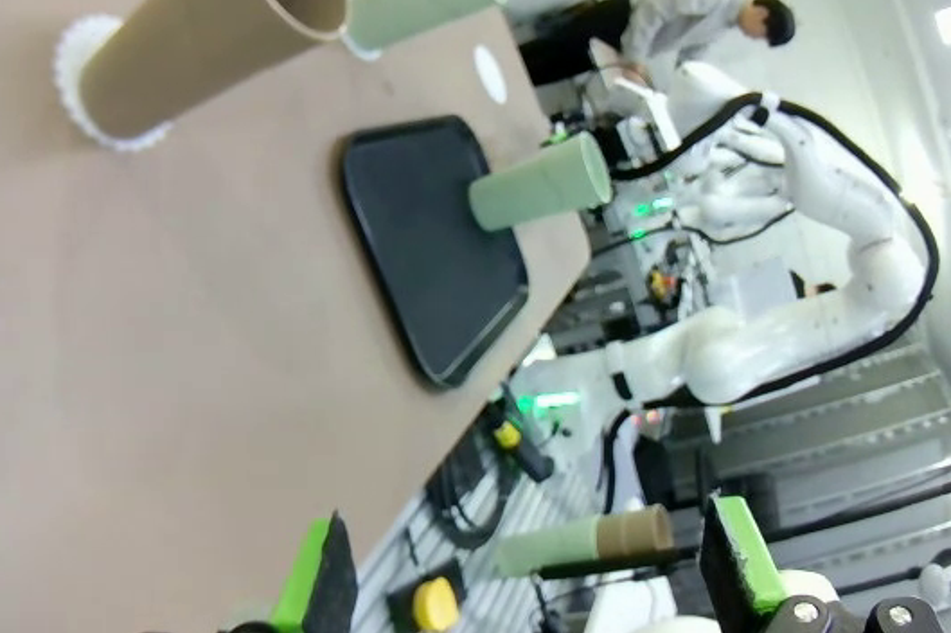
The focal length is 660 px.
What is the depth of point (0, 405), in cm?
25.6
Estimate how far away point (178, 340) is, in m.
0.372
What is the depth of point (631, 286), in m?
2.516
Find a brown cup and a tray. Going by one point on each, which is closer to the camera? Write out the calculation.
Brown cup: pixel (213, 27), depth ≈ 28.5 cm
Tray: pixel (430, 245), depth ≈ 68.8 cm
Depths: 28.5 < 68.8
Closer: brown cup
